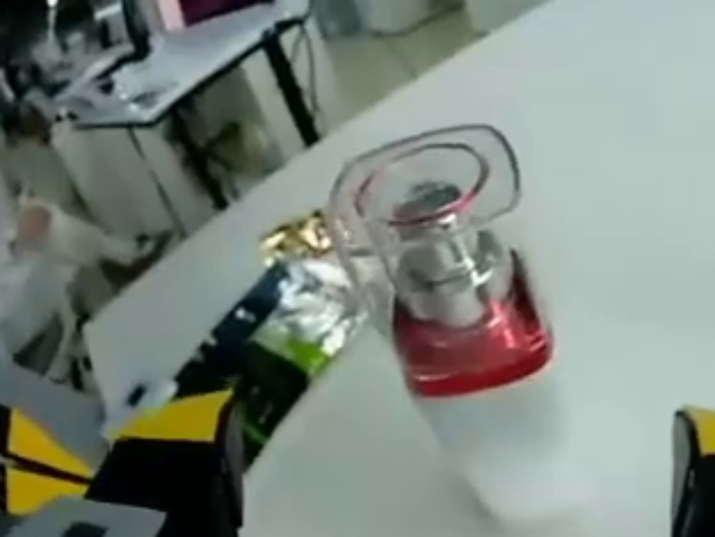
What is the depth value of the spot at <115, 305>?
44.9 centimetres
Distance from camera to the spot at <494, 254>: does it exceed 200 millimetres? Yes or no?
No
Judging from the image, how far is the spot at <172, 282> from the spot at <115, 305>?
7.7 centimetres
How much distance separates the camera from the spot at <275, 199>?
47.9 centimetres
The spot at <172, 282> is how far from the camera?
43.7 centimetres
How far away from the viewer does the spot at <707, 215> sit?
25.1 centimetres
